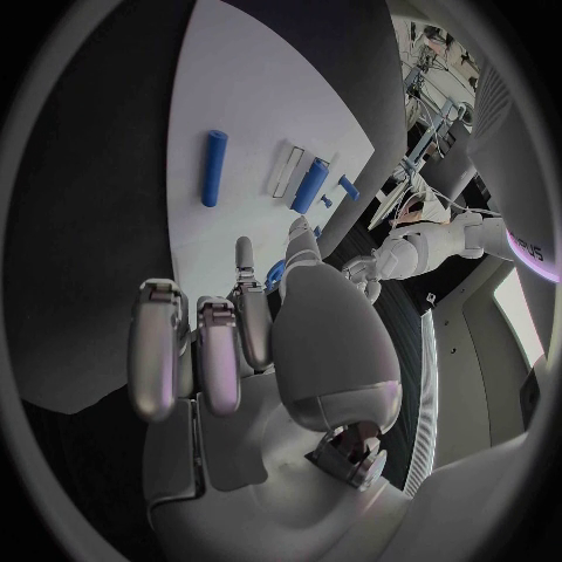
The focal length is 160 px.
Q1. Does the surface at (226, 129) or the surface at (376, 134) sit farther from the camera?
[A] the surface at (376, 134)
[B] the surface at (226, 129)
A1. [A]

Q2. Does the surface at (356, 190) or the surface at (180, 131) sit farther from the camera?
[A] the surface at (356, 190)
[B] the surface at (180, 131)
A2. [A]

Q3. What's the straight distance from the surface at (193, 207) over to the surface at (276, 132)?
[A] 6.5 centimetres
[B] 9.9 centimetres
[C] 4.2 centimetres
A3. [B]

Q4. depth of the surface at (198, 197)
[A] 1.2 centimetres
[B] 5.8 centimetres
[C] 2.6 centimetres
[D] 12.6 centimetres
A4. [D]

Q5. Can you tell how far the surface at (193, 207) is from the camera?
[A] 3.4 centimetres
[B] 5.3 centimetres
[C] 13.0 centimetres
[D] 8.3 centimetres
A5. [C]

